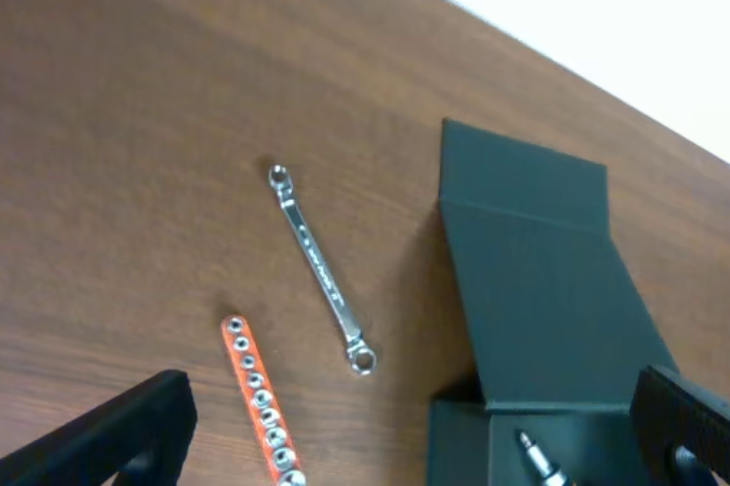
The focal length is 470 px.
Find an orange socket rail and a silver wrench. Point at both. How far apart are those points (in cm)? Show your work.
Orange socket rail: at (266, 419), depth ≈ 29.9 cm
Silver wrench: at (362, 357), depth ≈ 35.4 cm
Offset in the image plane ≈ 6.1 cm
Depth offset = 35.4 - 29.9 = 5.5 cm
Total distance = √(offset in the image plane² + depth offset²) = √(6.1² + 5.5²) = 8.2 cm
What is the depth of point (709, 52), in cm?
47.7
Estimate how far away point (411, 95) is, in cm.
42.7
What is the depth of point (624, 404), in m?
0.343
